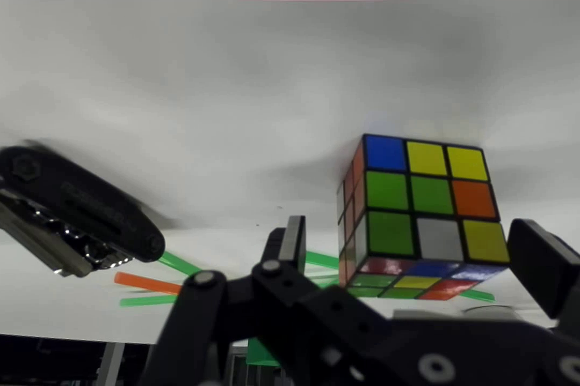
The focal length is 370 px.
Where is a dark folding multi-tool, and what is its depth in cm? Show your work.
Location: (85, 214)
Endpoints: (41, 261), (93, 174)
Size in pixels = √((93 - 41)² + (261 - 174)²) = 101 px
True size ≈ 4.7 cm
Distance from the camera = focal length × true size / size in pixels = 370 × 4.7 / 101 = 17.2 cm
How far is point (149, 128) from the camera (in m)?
0.146
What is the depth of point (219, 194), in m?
0.191
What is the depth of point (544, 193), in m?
0.195
